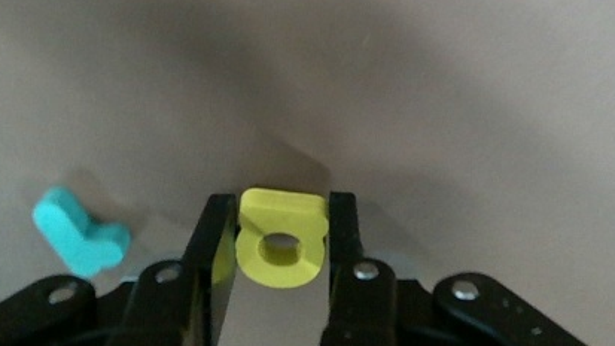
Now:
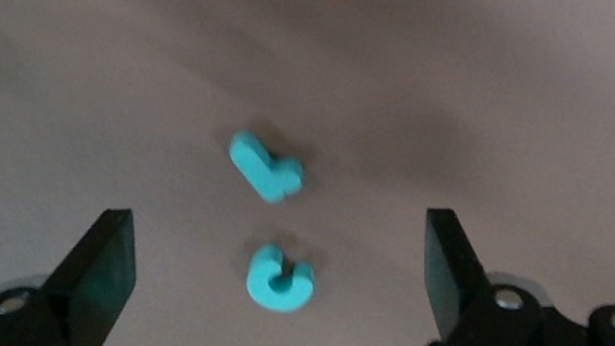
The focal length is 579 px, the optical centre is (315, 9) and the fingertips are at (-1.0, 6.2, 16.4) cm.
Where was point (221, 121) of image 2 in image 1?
[33, 174]
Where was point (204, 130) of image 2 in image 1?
[8, 183]
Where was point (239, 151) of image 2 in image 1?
[45, 211]
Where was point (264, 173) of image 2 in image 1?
[74, 240]
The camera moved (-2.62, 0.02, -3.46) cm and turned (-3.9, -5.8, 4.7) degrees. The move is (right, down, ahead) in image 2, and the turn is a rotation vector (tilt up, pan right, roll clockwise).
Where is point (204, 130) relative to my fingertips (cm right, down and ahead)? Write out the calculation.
Same point in image 1: (8, 183)
Lens distortion: small
With the camera's turn undone = (8, 183) rotated by (3.9, 5.8, -4.7) degrees = (97, 155)
Shift in x = 97 - 204 = -107 px
Pixels from centre = 97 - 315 = -218 px
Depth = (focal length × move right - pixels from centre × move ahead) / shift = (579 × (-2.62) - (-218) × (-3.46)) / (-107) = (-1516.98 - 754.28) / (-107) = -2271.26 / (-107) = 21.2 cm
Right of the camera = (x - centre x) × depth / focal length = (204 - 315) × 21.2 / 579 = -4.1 cm
Down from the camera = (y - centre y) × depth / focal length = (130 - 9) × 21.2 / 579 = 4.4 cm
Offset = (right, down, depth) - fingertips = (-4.1, 4.4, 21.2) - (-1.0, 6.2, 16.4) = (-3.1, -1.8, 4.8) cm
Between the fingers? no
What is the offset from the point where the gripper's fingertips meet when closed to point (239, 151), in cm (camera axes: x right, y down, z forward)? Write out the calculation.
Same point in image 1: (45, 211)
Lens distortion: small
With the camera's turn undone = (45, 211) rotated by (3.9, 5.8, -4.7) degrees = (133, 179)
Shift in x = 133 - 239 = -106 px
Pixels from centre = 133 - 315 = -182 px
Depth = (focal length × move right - pixels from centre × move ahead) / shift = (579 × (-2.62) - (-182) × (-3.46)) / (-106) = (-1516.98 - 629.72) / (-106) = -2146.7 / (-106) = 20.3 cm
Right of the camera = (x - centre x) × depth / focal length = (239 - 315) × 20.3 / 579 = -2.7 cm
Down from the camera = (y - centre y) × depth / focal length = (151 - 9) × 20.3 / 579 = 5.0 cm
Offset = (right, down, depth) - fingertips = (-2.7, 5.0, 20.3) - (-1.0, 6.2, 16.4) = (-1.7, -1.2, 3.9) cm
Between the fingers? no
